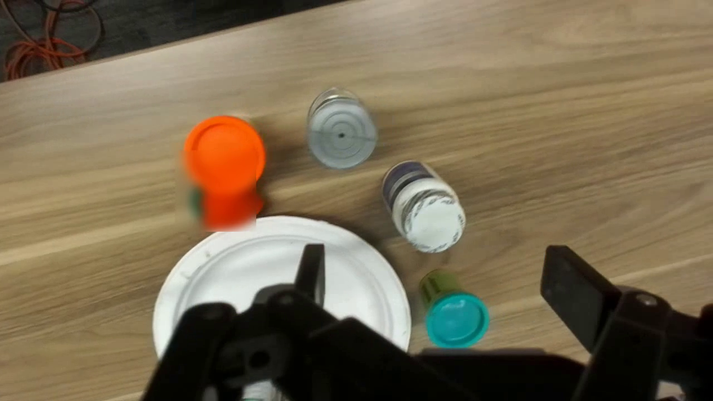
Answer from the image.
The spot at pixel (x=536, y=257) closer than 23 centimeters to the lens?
no
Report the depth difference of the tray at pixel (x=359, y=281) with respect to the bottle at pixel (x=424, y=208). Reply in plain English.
Behind the bottle at pixel (x=424, y=208), at a greater camera distance, sits the tray at pixel (x=359, y=281), by 10.3 centimeters.
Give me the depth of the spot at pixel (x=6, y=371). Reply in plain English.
The depth of the spot at pixel (x=6, y=371) is 36.6 centimeters.
